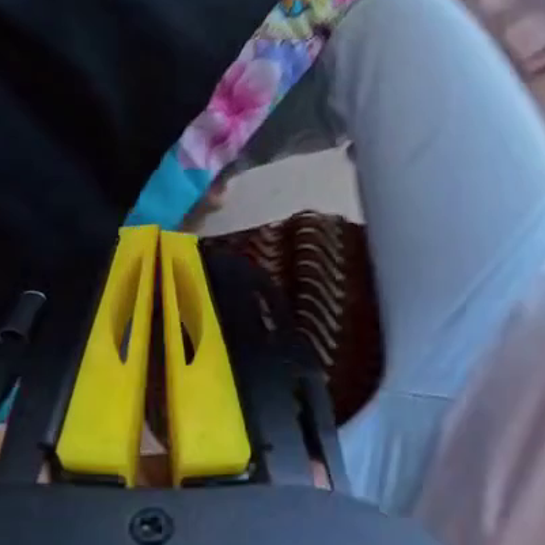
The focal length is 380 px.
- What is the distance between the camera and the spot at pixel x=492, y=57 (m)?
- Roughly 0.315 m from the viewpoint.
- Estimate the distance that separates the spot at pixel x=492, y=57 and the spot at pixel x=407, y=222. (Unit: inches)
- It's about 7.5 in.
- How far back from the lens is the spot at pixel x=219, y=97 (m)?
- The depth is 0.291 m.
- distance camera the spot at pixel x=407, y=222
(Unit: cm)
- Somewhere near 32.7 cm.
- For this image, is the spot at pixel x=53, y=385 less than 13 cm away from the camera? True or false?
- True.
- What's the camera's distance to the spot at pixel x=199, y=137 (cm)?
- Estimated at 29.0 cm.
